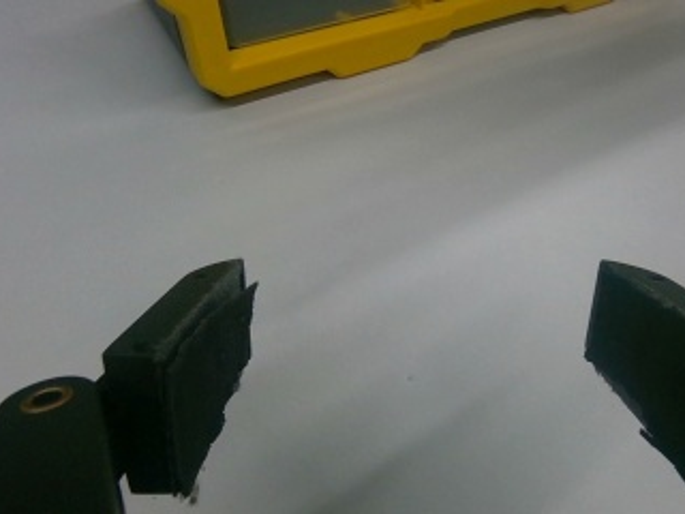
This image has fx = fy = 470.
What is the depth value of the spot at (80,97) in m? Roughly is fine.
~0.26 metres

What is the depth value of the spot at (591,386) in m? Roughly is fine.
~0.16 metres

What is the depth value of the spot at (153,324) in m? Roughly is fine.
~0.07 metres

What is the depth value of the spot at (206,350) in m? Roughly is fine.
~0.07 metres

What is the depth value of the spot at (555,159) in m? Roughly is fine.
~0.24 metres

